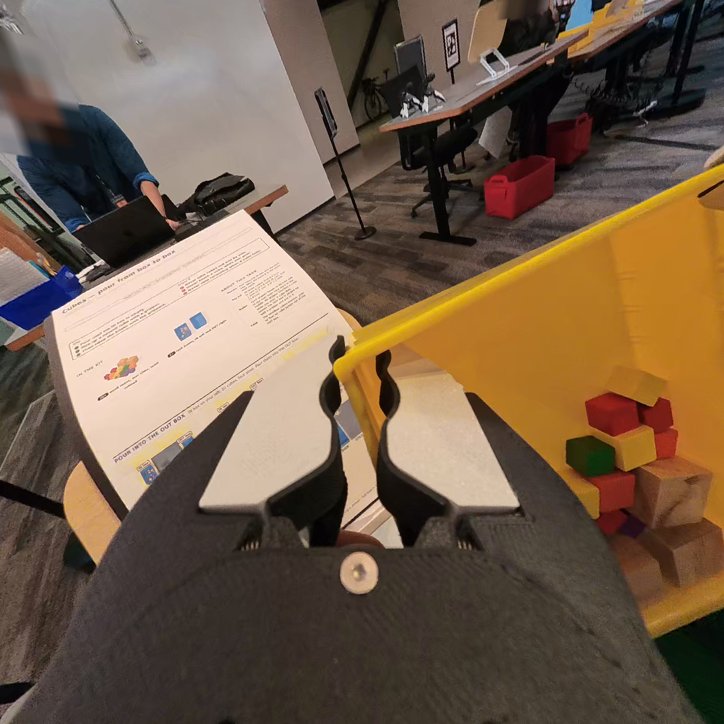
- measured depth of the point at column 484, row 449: 0.07m
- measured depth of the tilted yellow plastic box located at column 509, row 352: 0.20m
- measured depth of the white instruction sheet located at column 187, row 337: 0.34m
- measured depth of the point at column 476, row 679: 0.04m
